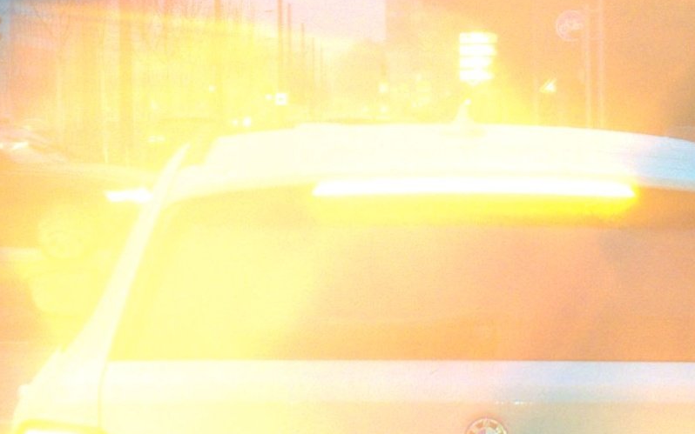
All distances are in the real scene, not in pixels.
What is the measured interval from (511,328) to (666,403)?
0.29m

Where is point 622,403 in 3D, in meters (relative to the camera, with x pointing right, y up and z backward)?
(0.45, -0.31, -4.93)

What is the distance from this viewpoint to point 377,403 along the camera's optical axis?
493 centimetres

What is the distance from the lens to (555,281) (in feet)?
16.2

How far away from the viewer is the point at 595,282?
195 inches

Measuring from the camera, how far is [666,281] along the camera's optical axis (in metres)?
4.94

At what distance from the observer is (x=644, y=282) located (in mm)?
4960

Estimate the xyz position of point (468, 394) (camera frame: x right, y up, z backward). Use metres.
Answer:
(0.20, -0.29, -4.93)

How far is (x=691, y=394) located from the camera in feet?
16.2

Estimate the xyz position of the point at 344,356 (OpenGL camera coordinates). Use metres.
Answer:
(-0.01, -0.23, -4.93)

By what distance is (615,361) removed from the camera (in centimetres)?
492

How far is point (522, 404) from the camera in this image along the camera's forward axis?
16.2 ft

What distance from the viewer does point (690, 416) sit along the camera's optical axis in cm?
493
